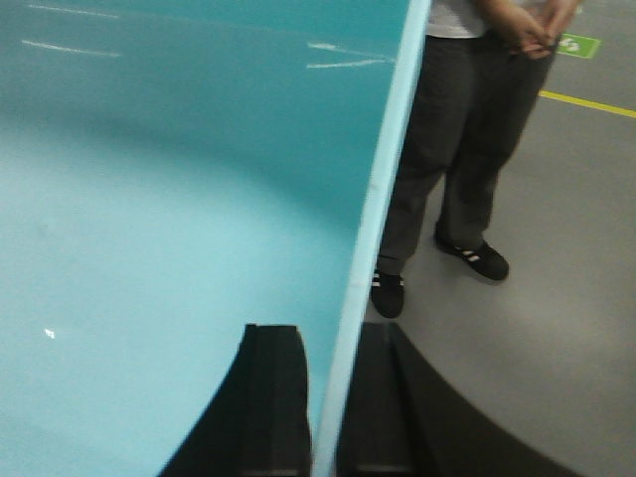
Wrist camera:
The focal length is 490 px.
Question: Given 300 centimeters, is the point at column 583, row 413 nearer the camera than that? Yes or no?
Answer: yes

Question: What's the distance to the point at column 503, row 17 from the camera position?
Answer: 85.0 centimeters or so.

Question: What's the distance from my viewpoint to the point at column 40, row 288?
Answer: The depth is 21.9 centimeters.

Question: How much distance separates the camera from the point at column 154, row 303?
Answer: It's roughly 21.8 centimeters from the lens.

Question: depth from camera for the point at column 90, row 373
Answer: I'd say 21.6 centimeters.

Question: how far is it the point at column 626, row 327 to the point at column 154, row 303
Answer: Estimated: 155.3 centimeters.

